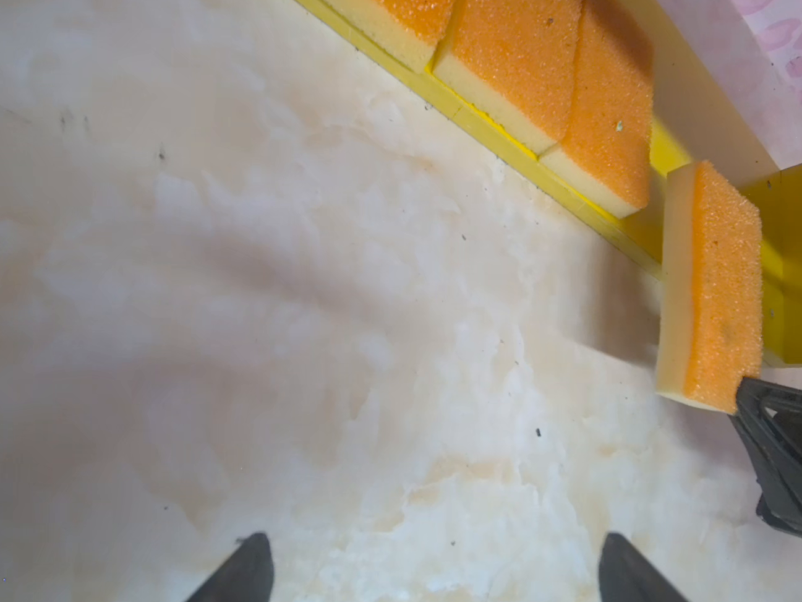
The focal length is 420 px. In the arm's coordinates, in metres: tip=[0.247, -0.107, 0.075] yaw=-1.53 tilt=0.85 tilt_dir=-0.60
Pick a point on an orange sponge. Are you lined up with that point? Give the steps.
Orange sponge: pixel (710, 333)
Going straight down, the gripper lands at: (321, 500)
Offset right in the image ≈ 0.184 m
Offset up in the image ≈ 0.065 m
Image right, in the arm's axes = (cos(yaw), sin(yaw)) = (cos(-1.53), sin(-1.53)) = (0.041, -0.999)
Image up, in the arm's axes = (-sin(yaw), cos(yaw)) = (0.999, 0.041)
Move = offset right × image right + offset up × image up = 0.184 × (0.041, -0.999) + 0.065 × (0.999, 0.041) = (0.072, -0.181) m
Goal = tip + move = (0.247, -0.107) + (0.072, -0.181) = (0.319, -0.288) m
Length of the move = √(0.072² + (-0.181)²) = 0.195 m
Lined up (within 0.02 m)? 0.195 ≥ 0.02, so no
